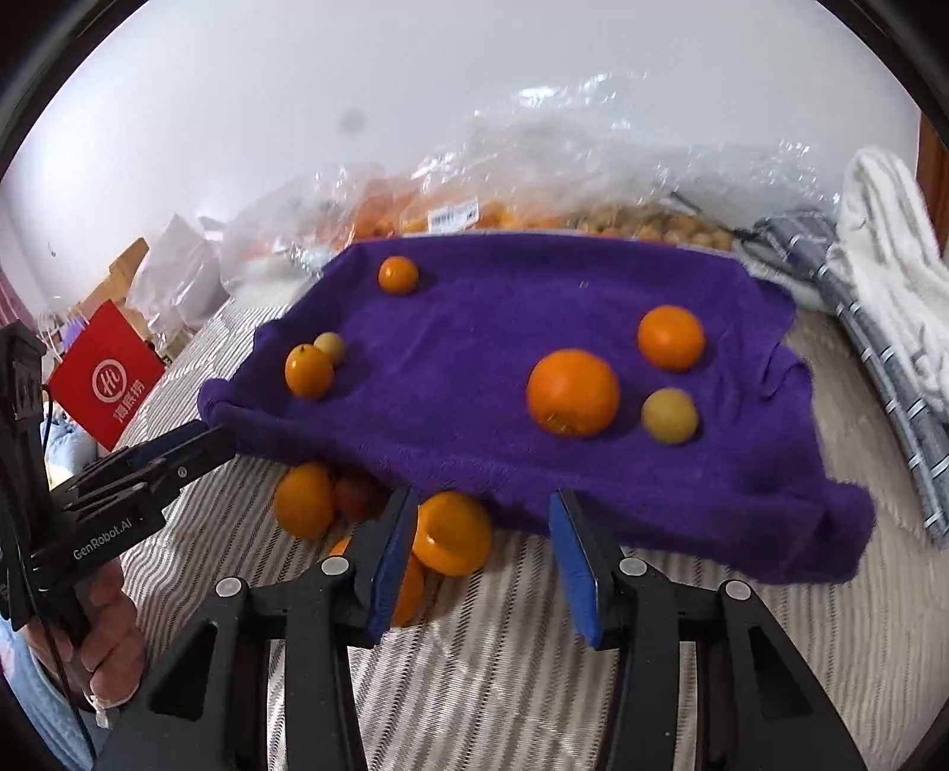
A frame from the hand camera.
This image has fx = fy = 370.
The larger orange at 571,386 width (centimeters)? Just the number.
4.2
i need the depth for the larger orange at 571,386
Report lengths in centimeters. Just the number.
15.0
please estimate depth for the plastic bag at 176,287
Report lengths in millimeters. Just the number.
413
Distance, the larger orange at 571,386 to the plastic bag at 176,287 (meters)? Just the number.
0.614
